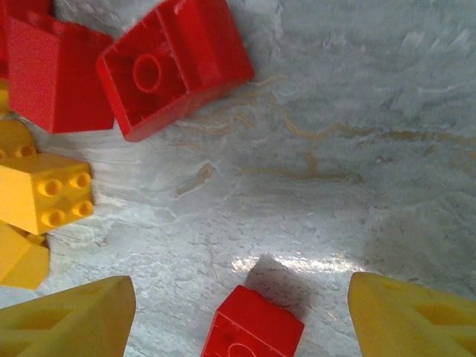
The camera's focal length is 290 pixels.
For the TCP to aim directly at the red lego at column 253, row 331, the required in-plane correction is 0 cm to the right and 2 cm down.
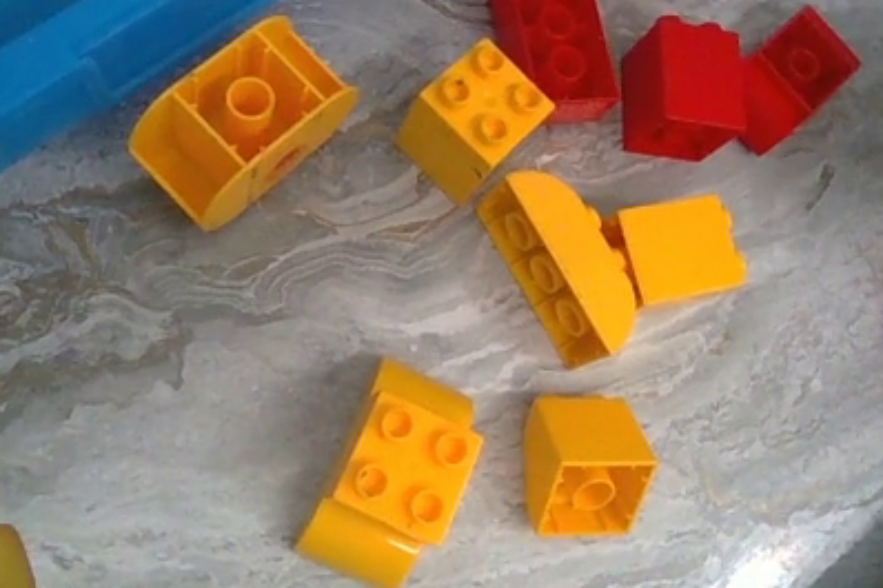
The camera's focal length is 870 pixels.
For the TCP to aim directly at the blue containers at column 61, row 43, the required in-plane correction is 10 cm to the left and 2 cm up.
